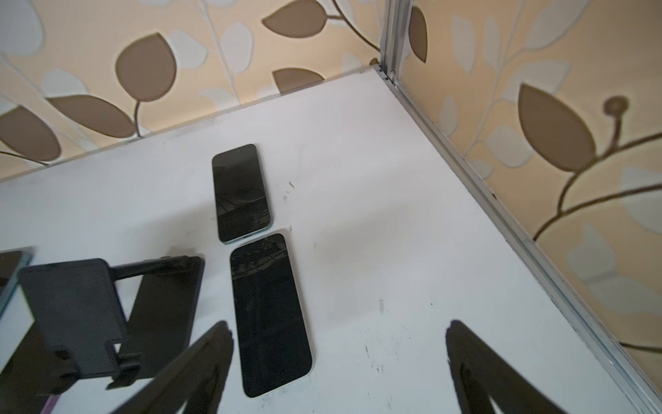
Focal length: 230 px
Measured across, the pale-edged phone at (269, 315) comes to 7 centimetres.
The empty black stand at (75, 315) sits 18 centimetres from the camera.
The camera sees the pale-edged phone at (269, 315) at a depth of 26 centimetres.
